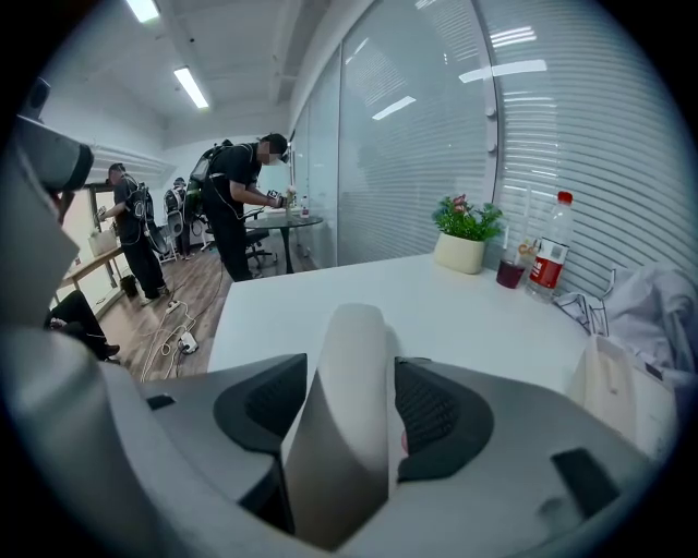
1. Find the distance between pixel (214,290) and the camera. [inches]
Around 62.8 inches.
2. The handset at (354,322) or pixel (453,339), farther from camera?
Pixel (453,339).
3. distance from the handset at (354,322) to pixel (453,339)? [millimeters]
Around 135 millimeters.
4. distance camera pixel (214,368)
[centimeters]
Around 12.6 centimeters.
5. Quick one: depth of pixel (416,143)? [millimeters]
Around 512 millimeters.
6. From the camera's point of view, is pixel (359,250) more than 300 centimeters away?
Nope.
